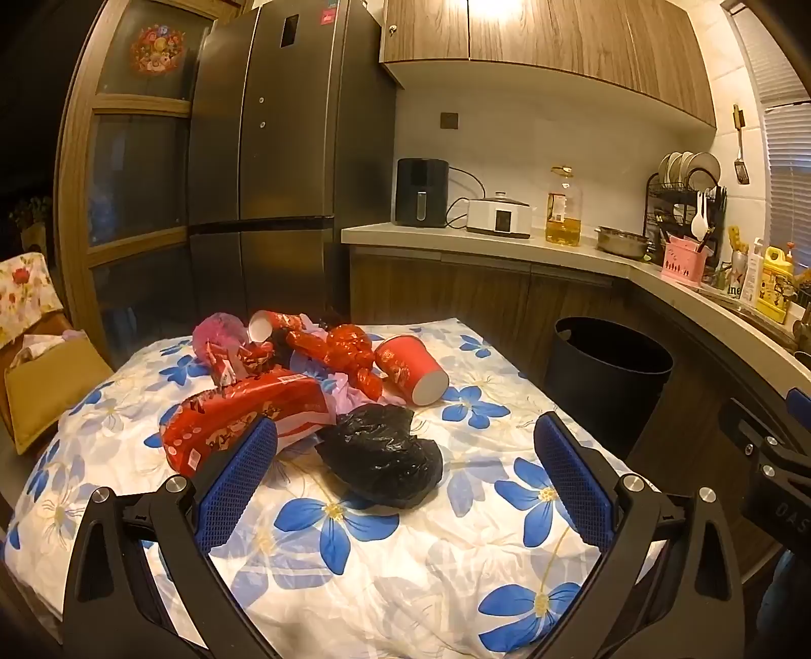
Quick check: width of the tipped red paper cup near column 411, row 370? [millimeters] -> The width across the tipped red paper cup near column 411, row 370 works out to 60 mm.
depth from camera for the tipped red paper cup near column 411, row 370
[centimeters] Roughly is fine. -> The z-distance from the camera to the tipped red paper cup near column 411, row 370 is 37 cm.
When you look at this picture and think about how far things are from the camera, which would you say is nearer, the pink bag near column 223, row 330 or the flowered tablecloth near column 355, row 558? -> Checking the pink bag near column 223, row 330 against the flowered tablecloth near column 355, row 558, the one with less depth is the flowered tablecloth.
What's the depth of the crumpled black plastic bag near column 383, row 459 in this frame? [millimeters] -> Looking through the camera, the crumpled black plastic bag near column 383, row 459 is about 235 mm away.
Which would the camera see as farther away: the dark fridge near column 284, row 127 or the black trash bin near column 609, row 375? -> Of the dark fridge near column 284, row 127 and the black trash bin near column 609, row 375, the one sitting further away is the dark fridge.
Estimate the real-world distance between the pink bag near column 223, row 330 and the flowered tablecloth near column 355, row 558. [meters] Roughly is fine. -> From the pink bag near column 223, row 330 to the flowered tablecloth near column 355, row 558 it is 0.33 m.
